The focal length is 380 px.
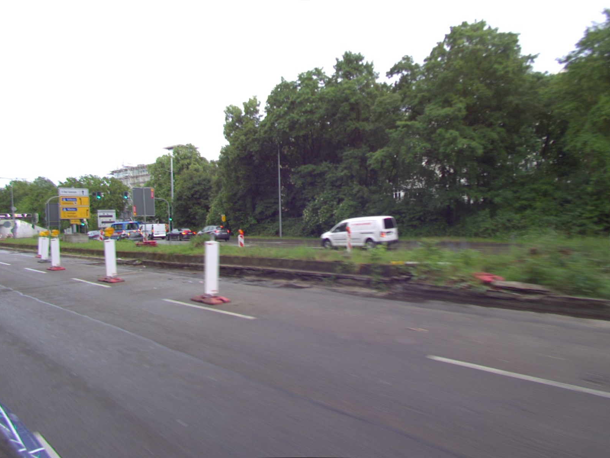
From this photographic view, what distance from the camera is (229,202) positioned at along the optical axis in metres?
46.0

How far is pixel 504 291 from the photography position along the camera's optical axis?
24.8 feet

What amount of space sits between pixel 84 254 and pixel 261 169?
23700mm

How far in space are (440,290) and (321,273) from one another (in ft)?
11.5

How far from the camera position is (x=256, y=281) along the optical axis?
12.4 metres

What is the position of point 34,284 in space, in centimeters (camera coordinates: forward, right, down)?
(1155, -816, 164)

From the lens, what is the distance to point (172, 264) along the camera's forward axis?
16.4 meters

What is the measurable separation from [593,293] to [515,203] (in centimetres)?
2107

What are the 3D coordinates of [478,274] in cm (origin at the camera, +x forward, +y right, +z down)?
(834, 381, 98)

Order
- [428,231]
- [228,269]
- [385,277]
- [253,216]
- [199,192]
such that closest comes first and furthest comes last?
[385,277], [228,269], [428,231], [253,216], [199,192]

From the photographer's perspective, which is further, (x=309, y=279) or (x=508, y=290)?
(x=309, y=279)

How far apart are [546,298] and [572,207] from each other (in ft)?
65.3

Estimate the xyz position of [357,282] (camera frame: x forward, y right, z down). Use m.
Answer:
(9.87, 1.37, 1.35)

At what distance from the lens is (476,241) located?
25401mm

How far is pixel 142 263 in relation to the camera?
17.9 metres

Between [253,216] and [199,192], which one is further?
[199,192]

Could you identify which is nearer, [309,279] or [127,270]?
[309,279]

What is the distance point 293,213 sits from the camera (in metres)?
43.7

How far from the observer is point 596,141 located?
21.0 m

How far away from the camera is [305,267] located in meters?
11.5

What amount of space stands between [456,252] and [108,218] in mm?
77885

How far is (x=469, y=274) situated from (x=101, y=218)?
79595mm

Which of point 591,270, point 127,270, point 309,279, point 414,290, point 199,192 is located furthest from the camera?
point 199,192
